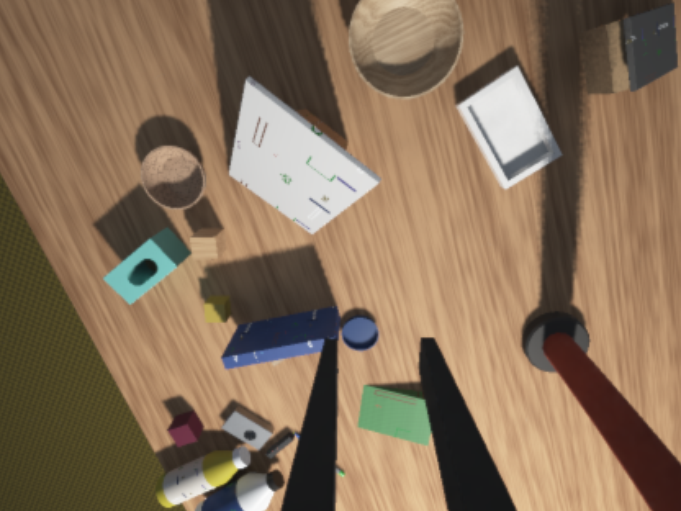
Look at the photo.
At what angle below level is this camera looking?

around 71°

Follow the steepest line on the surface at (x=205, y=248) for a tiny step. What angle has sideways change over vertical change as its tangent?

around 90°

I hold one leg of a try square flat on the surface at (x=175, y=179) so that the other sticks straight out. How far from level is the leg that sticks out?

around 90°

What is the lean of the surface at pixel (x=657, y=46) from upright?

around 49°

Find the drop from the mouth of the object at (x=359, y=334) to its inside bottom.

around 0.8 cm

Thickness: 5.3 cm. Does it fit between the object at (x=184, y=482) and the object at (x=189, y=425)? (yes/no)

no

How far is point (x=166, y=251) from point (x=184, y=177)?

around 9.9 cm

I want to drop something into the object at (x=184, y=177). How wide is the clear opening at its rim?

around 7.6 cm

